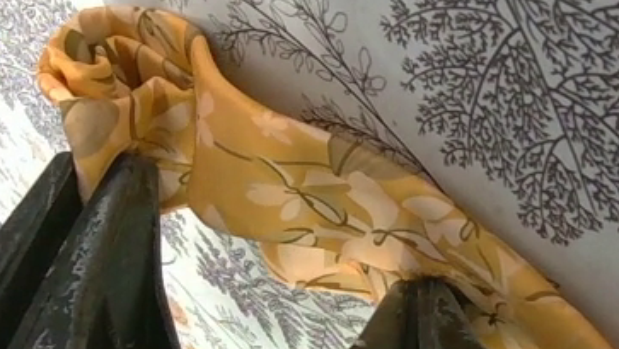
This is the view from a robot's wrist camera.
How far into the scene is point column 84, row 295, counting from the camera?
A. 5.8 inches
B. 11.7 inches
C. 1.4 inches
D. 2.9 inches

A

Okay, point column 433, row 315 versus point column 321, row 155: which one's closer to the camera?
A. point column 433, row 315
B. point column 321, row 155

A

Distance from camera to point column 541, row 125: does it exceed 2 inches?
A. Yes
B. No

A

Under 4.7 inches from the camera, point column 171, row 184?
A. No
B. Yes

A

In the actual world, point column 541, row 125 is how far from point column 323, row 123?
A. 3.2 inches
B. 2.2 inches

B

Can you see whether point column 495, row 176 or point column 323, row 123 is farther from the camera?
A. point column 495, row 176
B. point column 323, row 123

B

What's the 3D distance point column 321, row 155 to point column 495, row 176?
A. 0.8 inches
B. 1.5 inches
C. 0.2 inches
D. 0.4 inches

B

